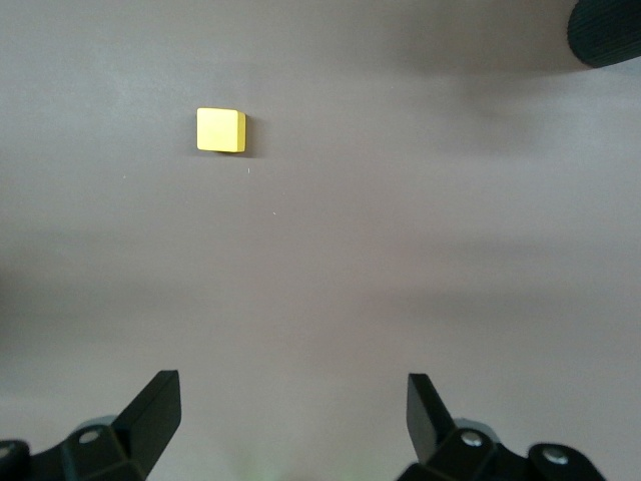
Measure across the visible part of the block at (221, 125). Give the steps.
Physical span ≈ 5.0 cm
Edges: (221, 108), (221, 151)
Span in pixels = 151 - 108 = 43 px
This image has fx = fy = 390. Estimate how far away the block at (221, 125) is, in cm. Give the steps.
Depth = focal length * physical span / span in pixels = 390 * 5.0 / 43 = 45.3 cm
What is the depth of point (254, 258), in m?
0.557
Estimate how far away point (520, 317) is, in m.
0.575
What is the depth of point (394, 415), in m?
0.617
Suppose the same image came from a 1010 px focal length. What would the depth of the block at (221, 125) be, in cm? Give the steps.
Depth = focal length * physical span / span in pixels = 1010 * 5.0 / 43 = 117.4 cm
